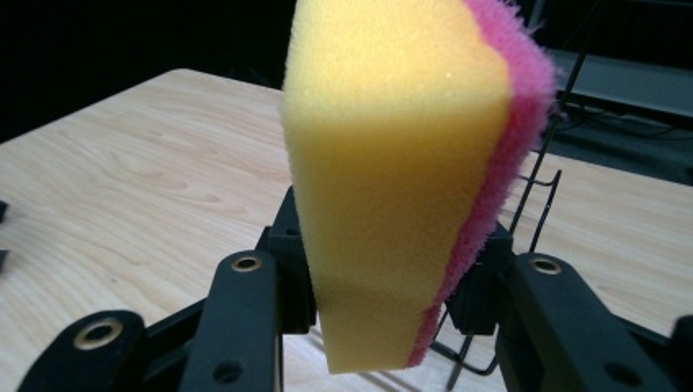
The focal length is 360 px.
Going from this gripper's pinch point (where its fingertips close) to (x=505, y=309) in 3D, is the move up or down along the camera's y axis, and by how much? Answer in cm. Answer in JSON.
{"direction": "down", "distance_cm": 1.7}

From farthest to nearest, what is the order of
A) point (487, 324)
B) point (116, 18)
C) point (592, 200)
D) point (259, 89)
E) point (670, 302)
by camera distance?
point (116, 18)
point (259, 89)
point (592, 200)
point (670, 302)
point (487, 324)

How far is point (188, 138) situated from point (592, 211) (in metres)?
0.468

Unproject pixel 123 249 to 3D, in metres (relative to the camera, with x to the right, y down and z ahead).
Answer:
(-0.202, 0.049, 0.321)

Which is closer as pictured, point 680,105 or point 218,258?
point 218,258

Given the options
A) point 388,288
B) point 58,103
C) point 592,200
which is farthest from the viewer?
point 58,103

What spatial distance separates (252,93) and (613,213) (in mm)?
495

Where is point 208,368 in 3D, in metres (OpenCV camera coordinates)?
(-0.018, 0.023, 0.046)

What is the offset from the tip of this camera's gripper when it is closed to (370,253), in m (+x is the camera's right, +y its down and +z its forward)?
(-0.005, 0.002, -0.060)

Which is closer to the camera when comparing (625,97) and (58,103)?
(58,103)

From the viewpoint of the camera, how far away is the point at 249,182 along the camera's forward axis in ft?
1.271

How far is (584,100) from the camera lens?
4.995 feet

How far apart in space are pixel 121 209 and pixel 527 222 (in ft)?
1.305

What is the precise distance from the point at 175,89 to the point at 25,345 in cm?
44.3

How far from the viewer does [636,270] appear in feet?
0.919

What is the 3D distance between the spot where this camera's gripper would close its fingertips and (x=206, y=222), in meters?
0.271

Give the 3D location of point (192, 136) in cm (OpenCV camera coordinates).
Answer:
(-20.3, -7.8, 46.8)

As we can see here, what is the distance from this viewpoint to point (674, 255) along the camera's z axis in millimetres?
290

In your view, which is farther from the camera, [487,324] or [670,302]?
[670,302]

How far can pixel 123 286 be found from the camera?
11.39 inches

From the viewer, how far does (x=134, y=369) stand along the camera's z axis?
0.053 m

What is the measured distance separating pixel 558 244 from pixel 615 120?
178.0cm

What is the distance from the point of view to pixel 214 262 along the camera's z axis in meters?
0.304

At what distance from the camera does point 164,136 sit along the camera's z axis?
47.1cm

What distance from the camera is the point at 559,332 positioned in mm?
53

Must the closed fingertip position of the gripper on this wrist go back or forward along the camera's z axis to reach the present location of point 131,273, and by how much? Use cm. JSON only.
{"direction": "forward", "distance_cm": 18.6}

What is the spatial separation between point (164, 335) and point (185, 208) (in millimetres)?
323
